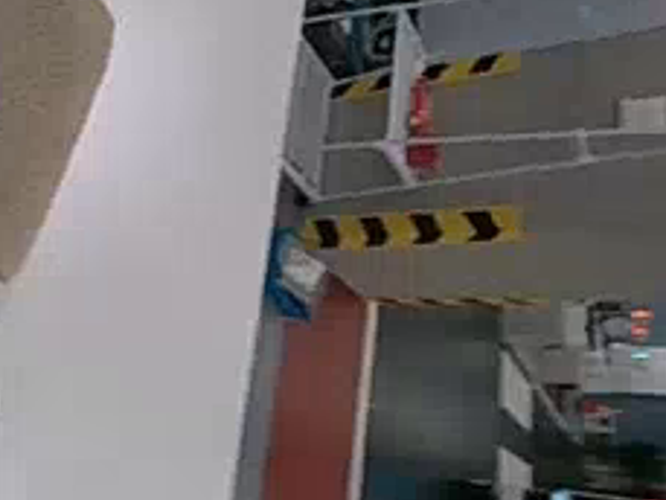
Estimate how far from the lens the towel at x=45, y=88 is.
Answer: around 31 cm
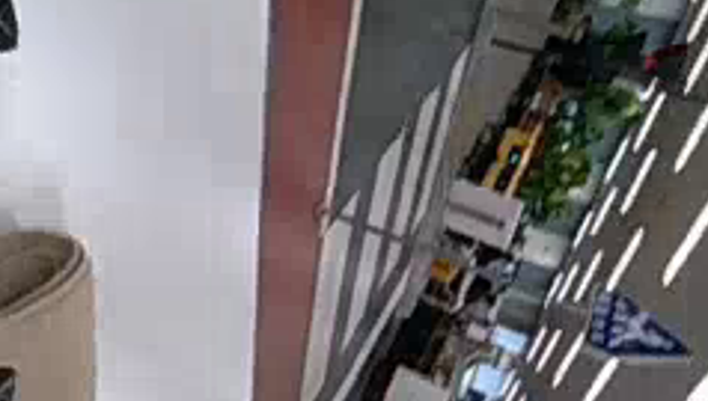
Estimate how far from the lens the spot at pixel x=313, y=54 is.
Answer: around 284 cm
